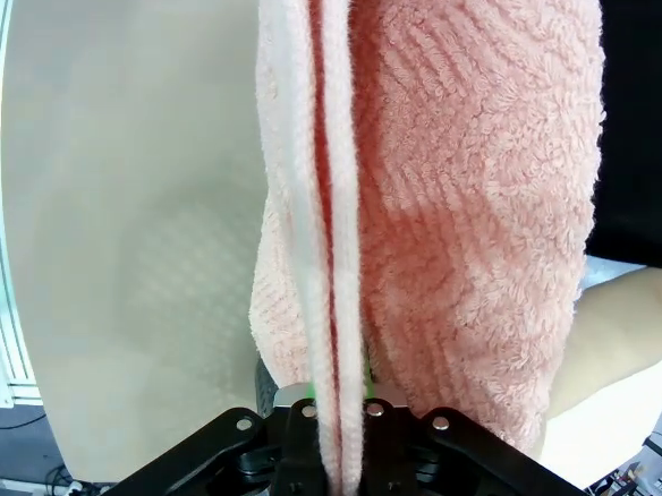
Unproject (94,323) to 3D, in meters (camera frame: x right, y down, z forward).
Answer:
(-0.319, 0.101, 0.486)

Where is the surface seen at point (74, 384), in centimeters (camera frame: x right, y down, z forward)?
(-37.3, 19.8, 49.4)

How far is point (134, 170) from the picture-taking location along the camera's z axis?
46.1cm

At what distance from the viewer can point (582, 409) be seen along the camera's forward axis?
0.89m

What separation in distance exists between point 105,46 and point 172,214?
23.4 centimetres

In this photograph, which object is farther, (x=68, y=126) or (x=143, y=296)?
(x=143, y=296)

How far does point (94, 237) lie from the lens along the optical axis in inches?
18.24

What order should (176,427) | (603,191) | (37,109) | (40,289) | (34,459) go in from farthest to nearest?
(34,459), (176,427), (40,289), (37,109), (603,191)

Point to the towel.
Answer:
[438, 202]

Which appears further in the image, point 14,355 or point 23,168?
point 14,355

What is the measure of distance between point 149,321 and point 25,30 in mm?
431

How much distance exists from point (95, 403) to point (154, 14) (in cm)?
54.5

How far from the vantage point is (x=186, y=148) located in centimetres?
47.5

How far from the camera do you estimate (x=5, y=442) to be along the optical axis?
51.85 inches

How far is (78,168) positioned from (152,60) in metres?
0.16

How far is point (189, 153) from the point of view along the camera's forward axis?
478mm

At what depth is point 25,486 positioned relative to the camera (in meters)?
1.36

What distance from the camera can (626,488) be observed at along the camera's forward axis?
95.97 inches
